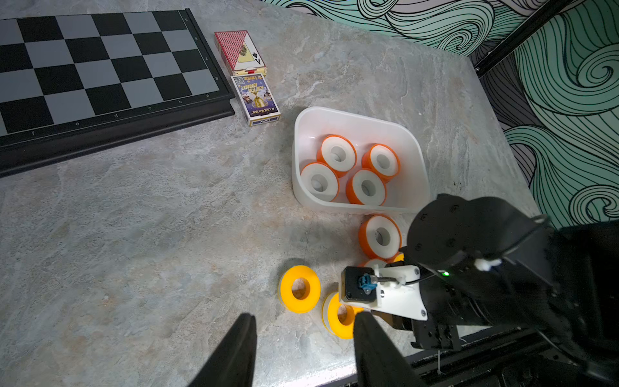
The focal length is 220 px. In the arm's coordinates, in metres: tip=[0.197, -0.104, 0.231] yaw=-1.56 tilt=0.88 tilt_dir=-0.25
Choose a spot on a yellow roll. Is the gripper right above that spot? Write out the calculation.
Yellow roll: at (299, 305)
Where the gripper would land: (256, 297)
Gap right in the picture ≈ 0.059 m
Gap up in the picture ≈ -0.010 m
Picture right, in the arm's axes = (cos(yaw), sin(yaw)) = (cos(-1.56), sin(-1.56)) = (0.011, -1.000)
Picture up, in the arm's axes = (-sin(yaw), cos(yaw)) = (1.000, 0.011)
Move = gap right × picture right + gap up × picture up = 0.059 × (0.011, -1.000) + (-0.010) × (1.000, 0.011) = (-0.009, -0.059) m
Target = tip + move = (0.197, -0.104) + (-0.009, -0.059) = (0.188, -0.163) m
Distance to move = √((-0.009)² + (-0.059)²) = 0.060 m
Lined up (within 0.02 m)? 0.060 ≥ 0.02, so no
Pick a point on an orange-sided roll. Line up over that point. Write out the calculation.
Orange-sided roll: at (336, 153)
Where the gripper would land: (256, 297)
Gap right in the picture ≈ 0.134 m
Gap up in the picture ≈ 0.236 m
Picture right, in the arm's axes = (cos(yaw), sin(yaw)) = (cos(-1.56), sin(-1.56)) = (0.011, -1.000)
Picture up, in the arm's axes = (-sin(yaw), cos(yaw)) = (1.000, 0.011)
Move = gap right × picture right + gap up × picture up = 0.134 × (0.011, -1.000) + 0.236 × (1.000, 0.011) = (0.237, -0.131) m
Target = tip + move = (0.197, -0.104) + (0.237, -0.131) = (0.434, -0.235) m
Distance to move = √(0.237² + (-0.131)²) = 0.271 m
Lined up already (within 0.02 m)? 0.271 ≥ 0.02, so no
